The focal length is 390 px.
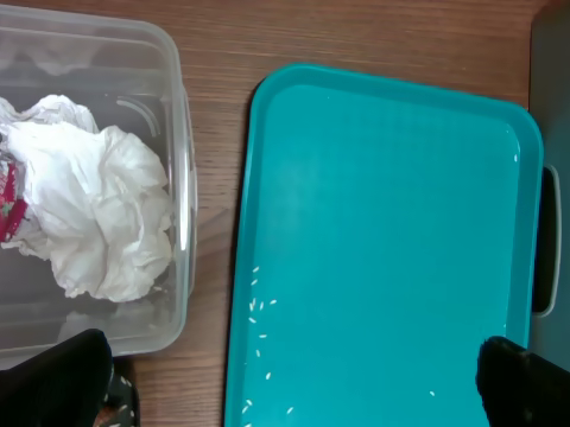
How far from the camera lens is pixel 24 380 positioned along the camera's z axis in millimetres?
68

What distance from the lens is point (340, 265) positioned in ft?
1.164

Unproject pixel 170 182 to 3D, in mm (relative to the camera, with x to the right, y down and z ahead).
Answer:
(-91, -25, 309)

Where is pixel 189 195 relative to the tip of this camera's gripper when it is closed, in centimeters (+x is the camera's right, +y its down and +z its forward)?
(-7.9, -4.9, 22.1)

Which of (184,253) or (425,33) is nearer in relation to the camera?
(184,253)

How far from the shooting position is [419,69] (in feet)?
1.240

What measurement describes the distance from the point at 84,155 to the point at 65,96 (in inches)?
2.12

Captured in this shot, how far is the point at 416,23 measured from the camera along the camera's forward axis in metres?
0.377

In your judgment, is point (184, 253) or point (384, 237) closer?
point (184, 253)

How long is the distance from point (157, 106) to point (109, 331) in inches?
7.24

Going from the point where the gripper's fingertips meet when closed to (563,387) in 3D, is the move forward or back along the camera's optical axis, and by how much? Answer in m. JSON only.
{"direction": "back", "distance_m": 0.029}

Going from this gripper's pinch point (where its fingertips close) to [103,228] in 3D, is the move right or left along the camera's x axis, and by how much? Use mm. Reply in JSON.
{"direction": "left", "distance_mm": 131}

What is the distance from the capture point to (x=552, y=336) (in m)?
0.366

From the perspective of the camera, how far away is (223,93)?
1.094 ft

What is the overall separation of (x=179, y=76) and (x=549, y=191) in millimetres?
374

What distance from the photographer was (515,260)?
395 mm

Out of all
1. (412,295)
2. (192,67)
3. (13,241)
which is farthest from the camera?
(412,295)

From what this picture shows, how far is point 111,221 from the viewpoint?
280mm

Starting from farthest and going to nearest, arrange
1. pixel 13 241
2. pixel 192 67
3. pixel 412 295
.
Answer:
pixel 412 295
pixel 192 67
pixel 13 241

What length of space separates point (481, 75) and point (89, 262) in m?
0.407

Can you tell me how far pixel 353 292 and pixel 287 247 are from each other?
0.249 ft

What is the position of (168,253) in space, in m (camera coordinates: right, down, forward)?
(-0.088, 0.030, 0.294)

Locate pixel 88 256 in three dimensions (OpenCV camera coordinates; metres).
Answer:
(-0.141, 0.031, 0.281)

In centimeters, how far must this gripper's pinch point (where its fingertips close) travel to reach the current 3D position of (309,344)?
26.7

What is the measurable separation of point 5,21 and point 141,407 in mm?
293

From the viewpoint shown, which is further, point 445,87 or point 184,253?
point 445,87

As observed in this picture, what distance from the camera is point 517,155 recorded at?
402 millimetres
